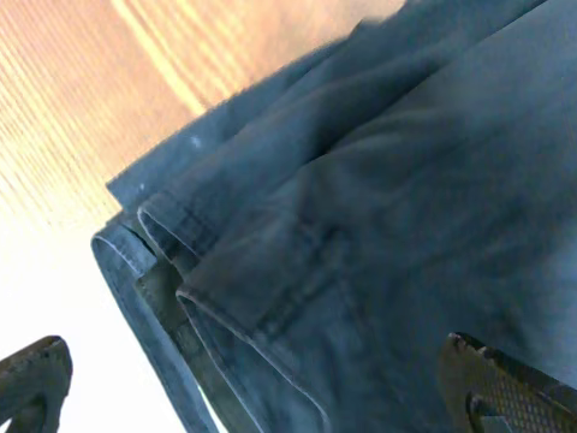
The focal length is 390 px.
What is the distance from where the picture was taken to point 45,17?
233 millimetres

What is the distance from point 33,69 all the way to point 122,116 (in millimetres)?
61

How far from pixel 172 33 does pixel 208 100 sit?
51mm

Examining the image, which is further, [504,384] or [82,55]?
[82,55]

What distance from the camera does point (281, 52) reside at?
0.881ft

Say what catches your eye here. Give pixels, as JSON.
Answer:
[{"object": "navy cloth", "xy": [411, 217]}]

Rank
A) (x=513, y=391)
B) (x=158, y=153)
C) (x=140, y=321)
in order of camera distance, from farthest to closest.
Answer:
(x=158, y=153) > (x=140, y=321) > (x=513, y=391)

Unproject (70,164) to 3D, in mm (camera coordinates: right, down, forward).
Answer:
(-133, -32, 226)

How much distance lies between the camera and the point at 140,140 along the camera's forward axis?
9.36 inches

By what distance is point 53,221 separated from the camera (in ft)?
0.720

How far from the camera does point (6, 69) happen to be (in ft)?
0.734

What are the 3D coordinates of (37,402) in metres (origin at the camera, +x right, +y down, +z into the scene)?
(-0.053, 0.039, 0.078)

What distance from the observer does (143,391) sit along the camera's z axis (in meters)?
0.220

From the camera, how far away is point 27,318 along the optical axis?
21.0cm

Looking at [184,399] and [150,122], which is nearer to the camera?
[184,399]

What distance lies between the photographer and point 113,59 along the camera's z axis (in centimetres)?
24.0

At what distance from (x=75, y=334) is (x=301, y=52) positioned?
9.13 inches

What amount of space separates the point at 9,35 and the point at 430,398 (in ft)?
1.018
